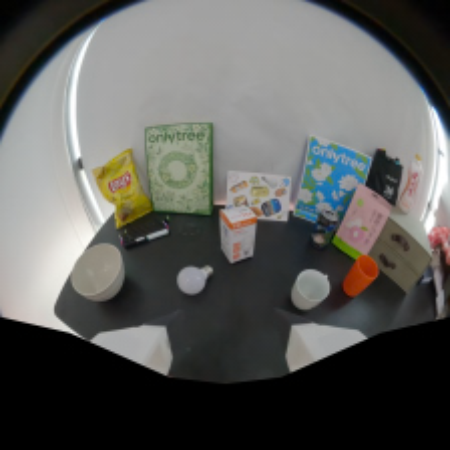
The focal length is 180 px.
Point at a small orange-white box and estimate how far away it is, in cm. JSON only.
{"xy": [238, 234], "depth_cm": 36.9}
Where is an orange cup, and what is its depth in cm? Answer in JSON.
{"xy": [360, 276], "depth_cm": 28.6}
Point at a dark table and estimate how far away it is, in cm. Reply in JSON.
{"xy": [242, 312], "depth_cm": 32.2}
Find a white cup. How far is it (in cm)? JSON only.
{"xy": [310, 290], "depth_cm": 33.4}
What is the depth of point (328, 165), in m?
0.427
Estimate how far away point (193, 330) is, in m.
0.288
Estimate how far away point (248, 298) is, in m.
0.347
